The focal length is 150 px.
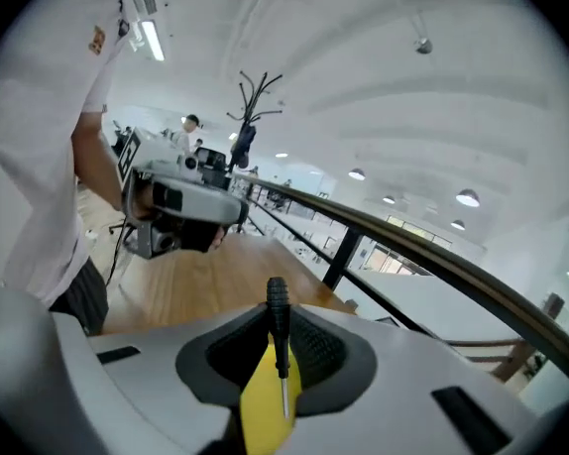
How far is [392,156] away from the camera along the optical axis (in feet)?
14.995

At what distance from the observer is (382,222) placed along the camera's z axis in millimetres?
491

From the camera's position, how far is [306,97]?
3.787 metres

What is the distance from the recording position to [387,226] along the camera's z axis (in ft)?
1.548

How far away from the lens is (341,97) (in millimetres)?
3273

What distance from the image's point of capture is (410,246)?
39.7cm

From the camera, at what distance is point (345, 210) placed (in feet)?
1.999

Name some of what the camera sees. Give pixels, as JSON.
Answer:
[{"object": "small screwdriver", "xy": [278, 311]}, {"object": "yellow box", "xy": [260, 415]}]
